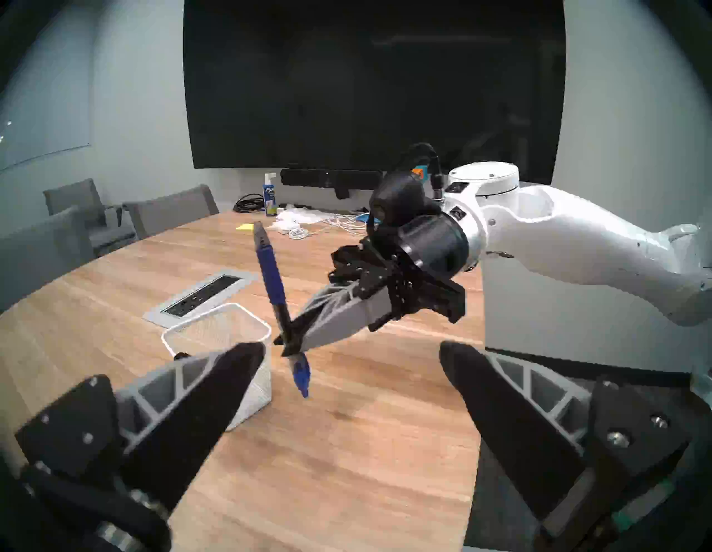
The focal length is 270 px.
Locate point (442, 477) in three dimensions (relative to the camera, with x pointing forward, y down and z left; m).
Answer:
(0.248, 0.206, -0.089)

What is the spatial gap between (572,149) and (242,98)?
1376mm

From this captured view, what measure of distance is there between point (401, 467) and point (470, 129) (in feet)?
3.324

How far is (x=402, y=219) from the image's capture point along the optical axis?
8.44 inches

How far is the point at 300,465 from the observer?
0.259 m

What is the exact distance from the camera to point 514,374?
3.12 inches

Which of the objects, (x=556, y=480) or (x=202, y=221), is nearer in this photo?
(x=556, y=480)

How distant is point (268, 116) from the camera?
111.1 cm

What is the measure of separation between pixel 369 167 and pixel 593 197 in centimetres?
89.8

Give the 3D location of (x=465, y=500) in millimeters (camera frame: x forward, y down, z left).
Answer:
(225, 218, -107)

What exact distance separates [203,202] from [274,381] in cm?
118.3

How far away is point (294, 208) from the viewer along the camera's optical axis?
1.339 metres

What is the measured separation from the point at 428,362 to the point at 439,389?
5.2 centimetres

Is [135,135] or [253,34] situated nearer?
[253,34]

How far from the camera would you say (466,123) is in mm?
890

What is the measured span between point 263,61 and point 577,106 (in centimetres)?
125.0

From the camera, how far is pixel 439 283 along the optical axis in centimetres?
19.0

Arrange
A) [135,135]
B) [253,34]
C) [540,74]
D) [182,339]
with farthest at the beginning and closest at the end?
[135,135]
[253,34]
[540,74]
[182,339]

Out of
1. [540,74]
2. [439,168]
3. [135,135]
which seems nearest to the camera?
[439,168]

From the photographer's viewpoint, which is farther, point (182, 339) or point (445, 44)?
point (445, 44)

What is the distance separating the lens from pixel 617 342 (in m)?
1.132

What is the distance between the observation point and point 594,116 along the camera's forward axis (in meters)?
0.794

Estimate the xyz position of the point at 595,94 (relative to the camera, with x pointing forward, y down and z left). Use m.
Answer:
(0.759, -0.660, -0.883)
